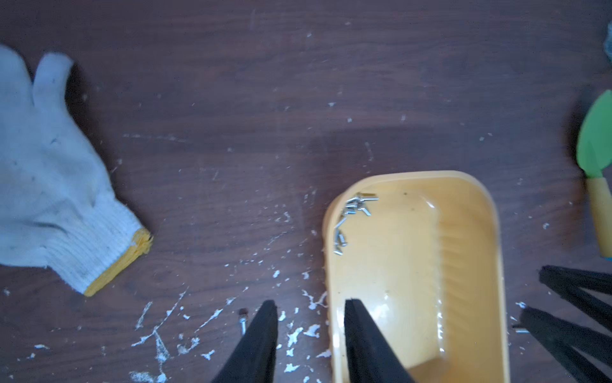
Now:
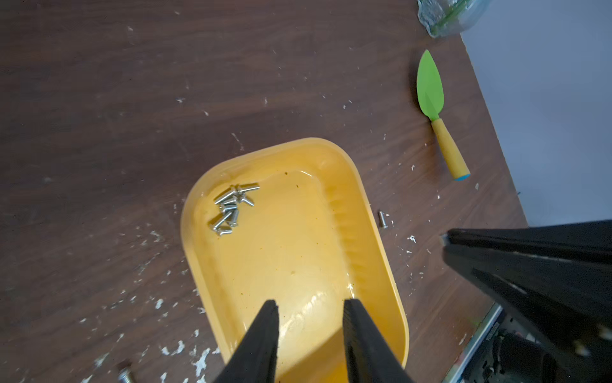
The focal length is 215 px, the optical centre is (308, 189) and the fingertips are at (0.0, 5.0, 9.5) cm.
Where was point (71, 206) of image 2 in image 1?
[238, 174]
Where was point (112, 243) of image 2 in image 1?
[257, 212]
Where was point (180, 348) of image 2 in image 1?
[282, 317]
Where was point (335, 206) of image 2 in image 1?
[447, 242]
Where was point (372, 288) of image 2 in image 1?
[468, 342]
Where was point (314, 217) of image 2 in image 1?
[420, 245]
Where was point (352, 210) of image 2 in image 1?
[471, 253]
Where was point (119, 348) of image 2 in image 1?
[242, 297]
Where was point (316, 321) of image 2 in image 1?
[398, 347]
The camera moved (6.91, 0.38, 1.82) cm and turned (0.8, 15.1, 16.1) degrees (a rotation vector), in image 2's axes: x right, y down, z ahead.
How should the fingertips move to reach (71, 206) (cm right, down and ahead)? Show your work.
Same point in image 1: (238, 174)
Lens distortion: small
With the camera's turn undone = (238, 174) rotated by (-0.8, -15.1, -16.1) degrees = (167, 207)
Disparity in x = 167 - 71 = 96 px
Pixels from centre = 167 - 308 = -141 px
Depth = (focal length × move right - pixels from centre × move ahead) / disparity = (215 × 6.91 - (-141) × 1.82) / 96 = (1485.65 - (-256.62)) / 96 = 1742.27 / 96 = 18.1 cm
Right of the camera = (x - centre x) × depth / focal length = (71 - 308) × 18.1 / 215 = -20.0 cm
Down from the camera = (y - centre y) × depth / focal length = (206 - 189) × 18.1 / 215 = 1.4 cm
From the fingertips = (right, down, depth) - fingertips = (-20.0, 1.4, 18.1) - (0.0, 5.0, 9.5) = (-20.0, -3.6, 8.6) cm
Would the fingertips close on that exact spot? no
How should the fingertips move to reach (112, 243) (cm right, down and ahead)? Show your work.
Same point in image 1: (257, 212)
Lens distortion: small
With the camera's turn undone = (257, 212) rotated by (-0.8, -15.1, -16.1) degrees = (202, 241)
Disparity in x = 202 - 112 = 90 px
Pixels from centre = 202 - 308 = -106 px
Depth = (focal length × move right - pixels from centre × move ahead) / disparity = (215 × 6.91 - (-106) × 1.82) / 90 = (1485.65 - (-192.92)) / 90 = 1678.57 / 90 = 18.7 cm
Right of the camera ≈ -17.1 cm
Down from the camera ≈ 4.4 cm
From the fingertips = (right, down, depth) - fingertips = (-17.1, 4.4, 18.7) - (0.0, 5.0, 9.5) = (-17.1, -0.6, 9.2) cm
Would the fingertips close on that exact spot? no
